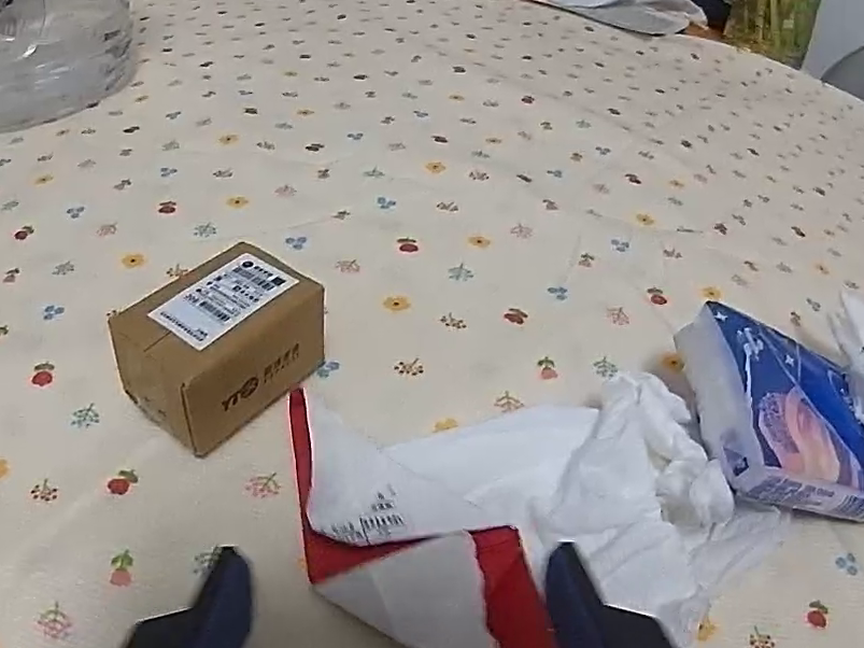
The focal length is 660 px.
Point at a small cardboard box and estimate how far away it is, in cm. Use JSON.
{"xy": [229, 337], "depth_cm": 14.5}
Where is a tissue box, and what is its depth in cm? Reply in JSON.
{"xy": [791, 444], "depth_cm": 13.9}
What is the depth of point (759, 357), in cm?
15.2
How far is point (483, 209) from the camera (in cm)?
24.1
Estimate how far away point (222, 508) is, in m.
0.15
